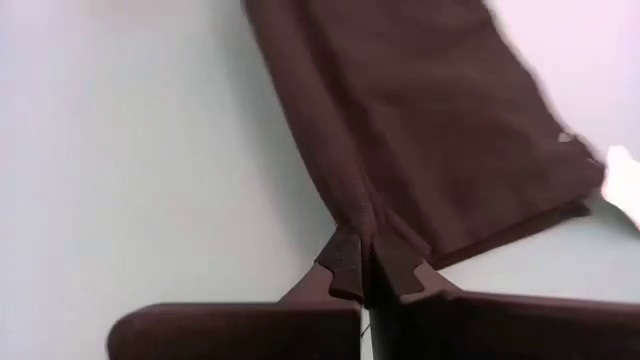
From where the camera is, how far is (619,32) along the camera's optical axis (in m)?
0.199

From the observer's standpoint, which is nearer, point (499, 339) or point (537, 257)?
point (499, 339)

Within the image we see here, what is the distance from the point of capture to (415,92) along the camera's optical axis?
0.171 m

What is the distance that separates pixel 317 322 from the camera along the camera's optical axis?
3.4 cm

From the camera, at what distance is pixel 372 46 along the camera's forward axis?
0.588 feet

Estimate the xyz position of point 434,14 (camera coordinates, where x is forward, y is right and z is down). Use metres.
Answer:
(0.190, 0.065, -0.099)

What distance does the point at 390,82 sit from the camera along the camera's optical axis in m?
0.172

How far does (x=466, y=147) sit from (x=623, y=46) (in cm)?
13.0

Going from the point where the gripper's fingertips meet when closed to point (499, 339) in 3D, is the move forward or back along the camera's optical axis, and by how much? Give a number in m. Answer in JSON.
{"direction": "back", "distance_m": 0.075}

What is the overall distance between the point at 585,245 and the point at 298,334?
17.7 cm

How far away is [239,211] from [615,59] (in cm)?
23.2

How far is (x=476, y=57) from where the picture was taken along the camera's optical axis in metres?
0.184

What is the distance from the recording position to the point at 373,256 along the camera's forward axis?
79 millimetres

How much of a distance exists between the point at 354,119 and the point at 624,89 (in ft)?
0.514

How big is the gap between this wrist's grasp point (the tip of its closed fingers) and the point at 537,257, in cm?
10.3

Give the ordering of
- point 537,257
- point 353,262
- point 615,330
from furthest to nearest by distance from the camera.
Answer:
point 537,257 > point 353,262 > point 615,330

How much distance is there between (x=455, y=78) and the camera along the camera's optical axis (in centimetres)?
17.5

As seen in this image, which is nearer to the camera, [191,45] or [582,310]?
[582,310]

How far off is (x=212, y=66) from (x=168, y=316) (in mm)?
162

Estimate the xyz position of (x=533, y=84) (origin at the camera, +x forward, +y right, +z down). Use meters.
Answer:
(0.180, 0.118, -0.055)

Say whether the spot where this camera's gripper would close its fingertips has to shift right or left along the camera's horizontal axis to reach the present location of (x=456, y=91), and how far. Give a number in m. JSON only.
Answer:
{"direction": "right", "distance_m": 0.060}

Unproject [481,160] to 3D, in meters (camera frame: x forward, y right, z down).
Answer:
(0.162, 0.079, -0.011)

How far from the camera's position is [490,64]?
0.599 ft

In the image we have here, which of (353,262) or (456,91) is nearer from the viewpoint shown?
(353,262)

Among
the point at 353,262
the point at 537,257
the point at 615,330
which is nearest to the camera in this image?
the point at 615,330

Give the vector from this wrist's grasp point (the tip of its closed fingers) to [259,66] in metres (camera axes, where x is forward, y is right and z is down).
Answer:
(0.066, -0.045, -0.081)

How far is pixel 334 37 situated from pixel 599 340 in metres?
0.175
